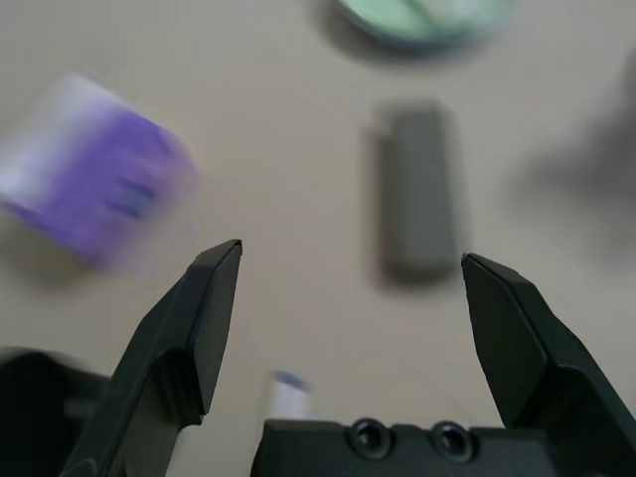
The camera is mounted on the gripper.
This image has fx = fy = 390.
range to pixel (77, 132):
11.8 inches.
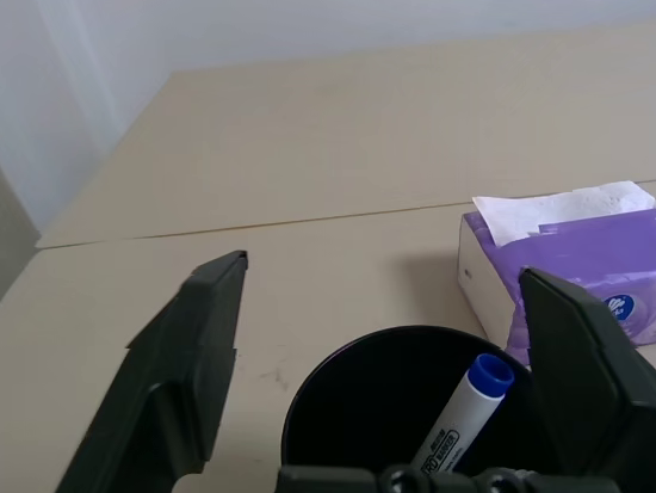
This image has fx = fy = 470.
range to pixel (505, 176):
18.4 inches.
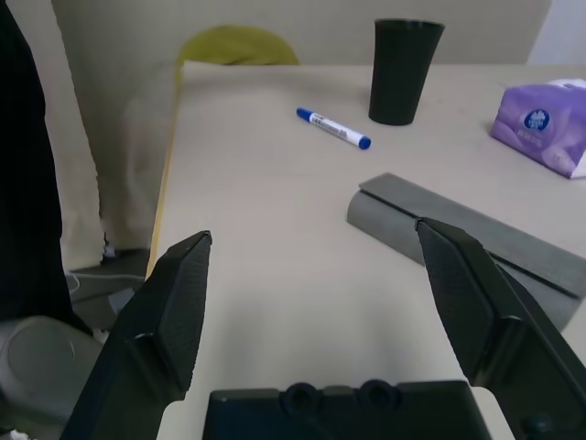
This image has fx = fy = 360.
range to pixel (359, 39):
43.0 inches.
